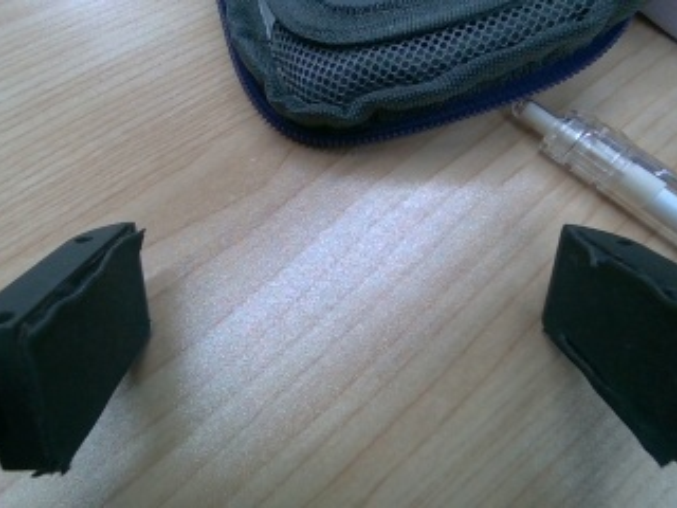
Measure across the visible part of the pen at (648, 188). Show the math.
Real span ≈ 1.2 cm
Endpoints: (633, 211), (663, 168)
Apparent span = √((663 − 633)² + (211 − 168)²) = 52 px
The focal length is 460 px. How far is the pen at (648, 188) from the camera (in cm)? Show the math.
Depth = focal length × real span ÷ apparent span = 460 × 1.2 ÷ 52 = 10.6 cm
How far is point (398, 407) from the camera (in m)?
0.092
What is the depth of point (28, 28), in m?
0.133
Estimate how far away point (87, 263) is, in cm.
7.4
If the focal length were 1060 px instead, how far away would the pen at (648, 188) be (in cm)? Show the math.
Depth = focal length × real span ÷ apparent span = 1060 × 1.2 ÷ 52 = 24.5 cm
